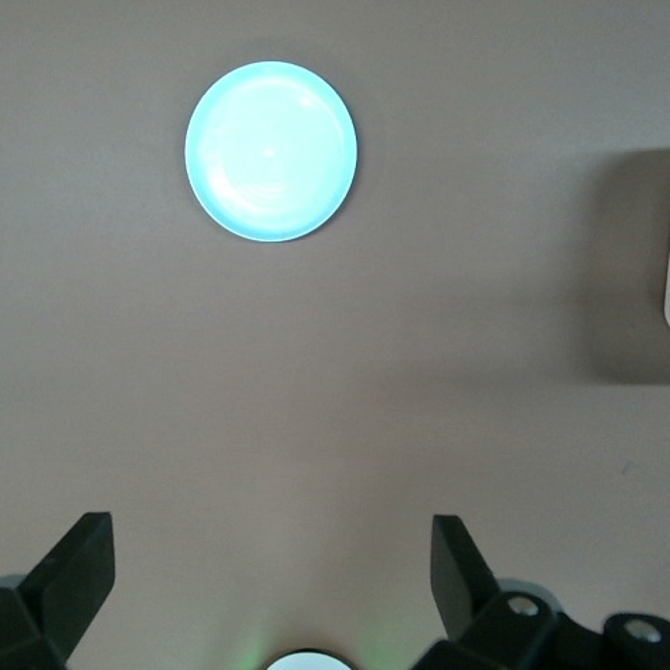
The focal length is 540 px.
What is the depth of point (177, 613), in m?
0.721
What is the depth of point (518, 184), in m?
0.585
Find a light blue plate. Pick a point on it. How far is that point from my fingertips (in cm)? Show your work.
Where the fingertips would meet: at (271, 545), depth ~ 16.4 cm
Light blue plate: at (271, 140), depth ~ 58.8 cm
Forward = object depth - fingertip depth = 58.8 - 16.4 = 42.4 cm
Right of the fingertips ~ -2.7 cm
Down from the fingertips ~ -28.1 cm
Total distance = sqrt(forward**2 + right**2 + down**2) = sqrt(42.4**2 + (-2.7)**2 + (-28.1)**2) = 50.9 cm
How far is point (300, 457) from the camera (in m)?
0.665
